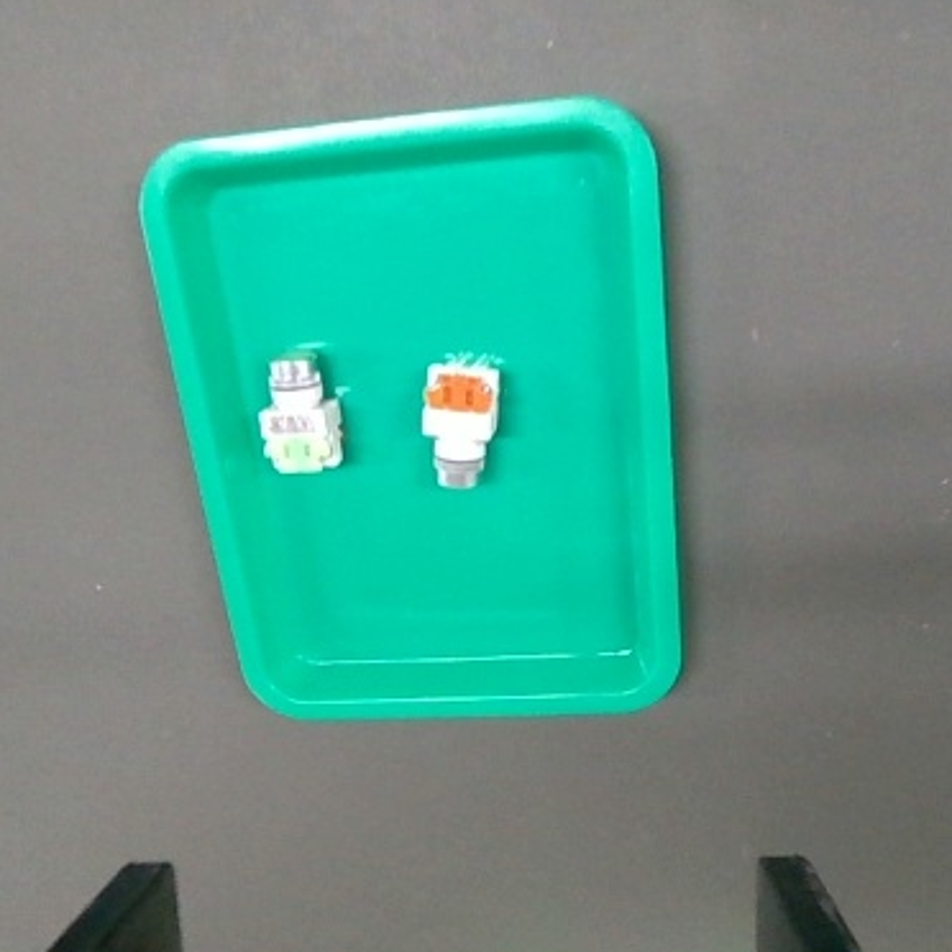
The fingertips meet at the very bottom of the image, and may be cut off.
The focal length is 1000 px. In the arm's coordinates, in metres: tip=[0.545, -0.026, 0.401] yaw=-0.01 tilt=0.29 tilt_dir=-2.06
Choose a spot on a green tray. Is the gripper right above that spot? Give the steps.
Green tray: pixel (387, 246)
Spot straight below the gripper: (614, 415)
Offset right in the image ≈ -0.120 m
Offset up in the image ≈ 0.092 m
Image right, in the arm's axes = (cos(yaw), sin(yaw)) = (cos(-0.01), sin(-0.01)) = (1.000, -0.010)
Image up, in the arm's axes = (-sin(yaw), cos(yaw)) = (0.010, 1.000)
Move = offset right × image right + offset up × image up = -0.120 × (1.000, -0.010) + 0.092 × (0.010, 1.000) = (-0.119, 0.093) m
Goal = tip + move = (0.545, -0.026) + (-0.119, 0.093) = (0.426, 0.067) m
Distance to move = √((-0.119)² + 0.093²) = 0.151 m
Lined up (within 0.02 m)? 0.151 ≥ 0.02, so no
